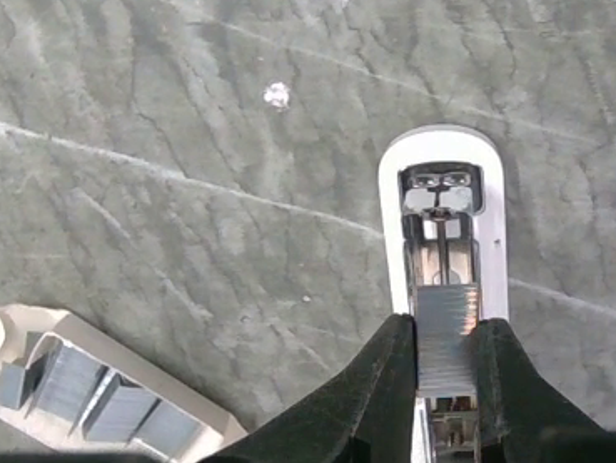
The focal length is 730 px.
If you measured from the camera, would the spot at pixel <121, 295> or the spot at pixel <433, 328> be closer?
spot at pixel <433, 328>

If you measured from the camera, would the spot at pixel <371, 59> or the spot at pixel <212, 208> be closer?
spot at pixel <371, 59>

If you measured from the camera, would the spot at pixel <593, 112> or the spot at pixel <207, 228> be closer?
spot at pixel <593, 112>

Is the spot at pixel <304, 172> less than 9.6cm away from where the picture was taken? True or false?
false

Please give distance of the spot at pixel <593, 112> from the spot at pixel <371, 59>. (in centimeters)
5.4

